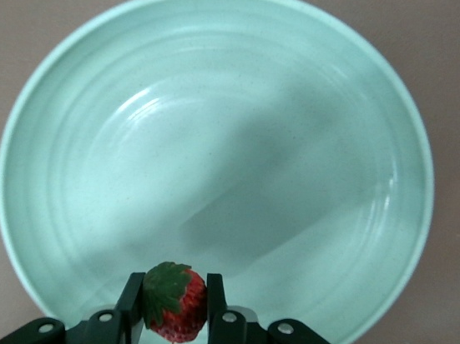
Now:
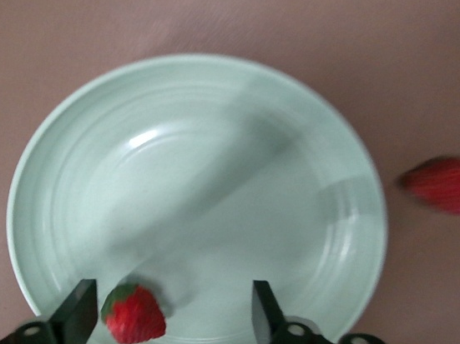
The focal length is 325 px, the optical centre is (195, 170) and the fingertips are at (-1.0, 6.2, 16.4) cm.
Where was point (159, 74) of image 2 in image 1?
[181, 12]
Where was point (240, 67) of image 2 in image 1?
[278, 3]
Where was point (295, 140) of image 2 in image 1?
[345, 109]
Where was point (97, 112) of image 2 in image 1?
[103, 58]
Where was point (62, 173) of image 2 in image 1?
[61, 133]
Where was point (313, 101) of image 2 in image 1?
[368, 56]
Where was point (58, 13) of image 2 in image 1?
out of view
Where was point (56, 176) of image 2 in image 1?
[54, 136]
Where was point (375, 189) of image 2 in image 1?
[429, 177]
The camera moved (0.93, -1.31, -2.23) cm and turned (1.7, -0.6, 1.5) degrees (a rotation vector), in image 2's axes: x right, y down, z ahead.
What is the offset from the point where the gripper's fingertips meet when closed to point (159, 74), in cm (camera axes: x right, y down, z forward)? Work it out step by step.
Match in image 1: (181, 12)
Lens distortion: small
Corrected for the turn = (181, 12) rotated by (-1.7, 0.6, -1.5) degrees = (181, 24)
Shift in y = 24 − 74 = -50 px
Pixels from centre = 24 − 170 = -146 px
Depth = (focal length × move down − pixels from centre × move ahead) ÷ shift = (325 × (-1.31) − (-146) × (-2.23)) ÷ (-50) = (-425.75 − 325.58) ÷ (-50) = -751.33 ÷ (-50) = 15.0 cm
Right of the camera = (x − centre x) × depth ÷ focal length = (159 − 195) × 15.0 ÷ 325 = -1.7 cm
Down from the camera = (y − centre y) × depth ÷ focal length = (74 − 170) × 15.0 ÷ 325 = -4.4 cm
From the fingertips = (right, down, depth) − fingertips = (-1.7, -4.4, 15.0) − (-1.0, 6.2, 16.4) = (-0.7, -10.6, -1.4) cm
If I closed now, would that point be between the fingertips? no
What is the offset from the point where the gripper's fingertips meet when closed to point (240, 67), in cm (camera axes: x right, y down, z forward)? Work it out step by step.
Match in image 1: (278, 3)
Lens distortion: small
Corrected for the turn = (278, 3) rotated by (-1.7, 0.6, -1.5) degrees = (276, 12)
Shift in y = 12 − 67 = -55 px
Pixels from centre = 12 − 170 = -158 px
Depth = (focal length × move down − pixels from centre × move ahead) ÷ shift = (325 × (-1.31) − (-158) × (-2.23)) ÷ (-55) = (-425.75 − 352.34) ÷ (-55) = -778.09 ÷ (-55) = 14.1 cm
Right of the camera = (x − centre x) × depth ÷ focal length = (240 − 195) × 14.1 ÷ 325 = 2.0 cm
Down from the camera = (y − centre y) × depth ÷ focal length = (67 − 170) × 14.1 ÷ 325 = -4.5 cm
From the fingertips = (right, down, depth) − fingertips = (2.0, -4.5, 14.1) − (-1.0, 6.2, 16.4) = (3.0, -10.7, -2.3) cm
If I closed now, would that point be between the fingertips? no
